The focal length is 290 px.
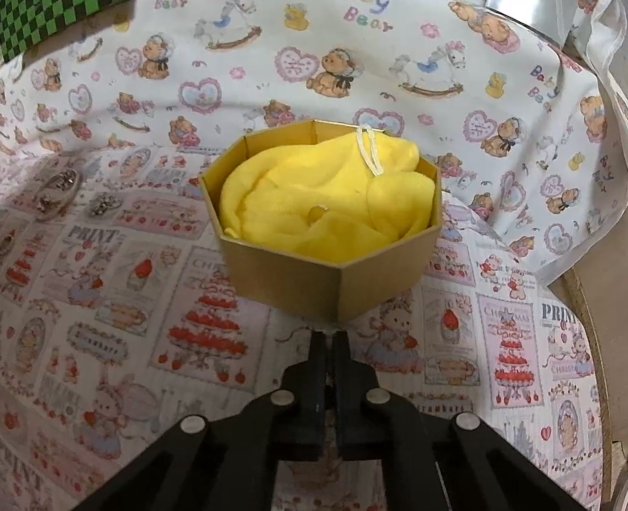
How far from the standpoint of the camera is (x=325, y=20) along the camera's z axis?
128mm

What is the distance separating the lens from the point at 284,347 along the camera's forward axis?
0.13 meters

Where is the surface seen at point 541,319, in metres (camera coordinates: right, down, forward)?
(0.162, 0.045, 0.157)

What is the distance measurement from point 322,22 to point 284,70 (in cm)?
4.3

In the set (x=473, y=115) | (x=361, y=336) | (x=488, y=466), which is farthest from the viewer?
(x=473, y=115)

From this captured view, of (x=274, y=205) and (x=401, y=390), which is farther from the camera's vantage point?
(x=274, y=205)

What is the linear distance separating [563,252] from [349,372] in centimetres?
27.3

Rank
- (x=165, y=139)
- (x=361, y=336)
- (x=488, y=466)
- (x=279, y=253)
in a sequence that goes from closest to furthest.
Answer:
1. (x=488, y=466)
2. (x=279, y=253)
3. (x=361, y=336)
4. (x=165, y=139)

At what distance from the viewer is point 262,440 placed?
0.06 m

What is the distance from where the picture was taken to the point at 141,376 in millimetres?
110

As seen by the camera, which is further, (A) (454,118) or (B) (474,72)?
(A) (454,118)

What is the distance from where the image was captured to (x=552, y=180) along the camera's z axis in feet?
0.58

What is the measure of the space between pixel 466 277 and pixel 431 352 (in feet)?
0.21

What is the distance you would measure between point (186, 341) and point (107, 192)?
0.15 m

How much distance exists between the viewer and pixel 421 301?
0.489ft

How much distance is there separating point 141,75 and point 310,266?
203mm

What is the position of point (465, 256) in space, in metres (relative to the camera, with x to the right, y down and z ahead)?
(0.102, 0.000, 0.178)

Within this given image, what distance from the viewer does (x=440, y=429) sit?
2.39 inches

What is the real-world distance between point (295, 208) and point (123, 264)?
10.8 centimetres

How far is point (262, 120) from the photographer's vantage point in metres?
0.20

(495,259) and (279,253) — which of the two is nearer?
(279,253)

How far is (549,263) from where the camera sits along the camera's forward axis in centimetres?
23.1

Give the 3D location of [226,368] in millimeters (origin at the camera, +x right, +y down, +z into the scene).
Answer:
(-40, 50, 119)
